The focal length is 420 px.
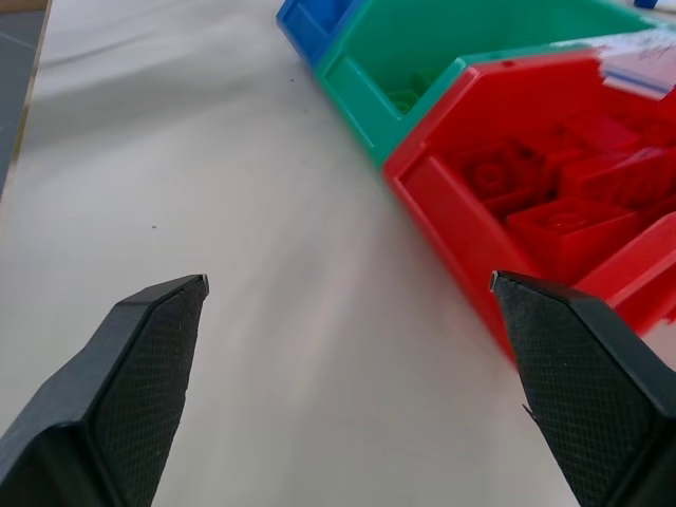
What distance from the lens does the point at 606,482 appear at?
0.063 meters

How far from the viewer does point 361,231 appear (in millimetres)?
233

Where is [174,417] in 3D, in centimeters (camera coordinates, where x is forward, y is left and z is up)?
(8.0, 3.0, -3.2)

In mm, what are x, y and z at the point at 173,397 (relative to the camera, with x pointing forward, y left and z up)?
(79, 30, -28)

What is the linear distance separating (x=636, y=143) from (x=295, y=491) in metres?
0.225

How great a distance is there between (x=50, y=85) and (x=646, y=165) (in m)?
0.429

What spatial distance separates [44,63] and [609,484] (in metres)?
0.486

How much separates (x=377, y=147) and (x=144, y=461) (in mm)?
198

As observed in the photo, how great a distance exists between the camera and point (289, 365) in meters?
0.179

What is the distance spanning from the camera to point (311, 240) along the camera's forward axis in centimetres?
22.9

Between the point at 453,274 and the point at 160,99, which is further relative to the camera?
the point at 160,99

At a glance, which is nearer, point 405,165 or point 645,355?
point 645,355

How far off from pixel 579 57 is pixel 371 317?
162mm

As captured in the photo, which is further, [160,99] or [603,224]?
[160,99]

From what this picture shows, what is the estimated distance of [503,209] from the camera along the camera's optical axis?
0.657 feet

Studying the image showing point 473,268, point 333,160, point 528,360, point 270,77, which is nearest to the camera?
point 528,360

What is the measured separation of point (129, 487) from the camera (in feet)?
0.204

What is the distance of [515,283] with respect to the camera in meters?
0.094

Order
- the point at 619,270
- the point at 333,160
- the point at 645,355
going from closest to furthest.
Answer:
the point at 645,355
the point at 619,270
the point at 333,160

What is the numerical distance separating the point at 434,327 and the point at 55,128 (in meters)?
0.302

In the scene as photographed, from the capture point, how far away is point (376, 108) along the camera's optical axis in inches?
9.48

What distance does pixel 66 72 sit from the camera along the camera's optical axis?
1.201ft

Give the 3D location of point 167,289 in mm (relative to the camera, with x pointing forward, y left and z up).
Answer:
(83, 33, -8)
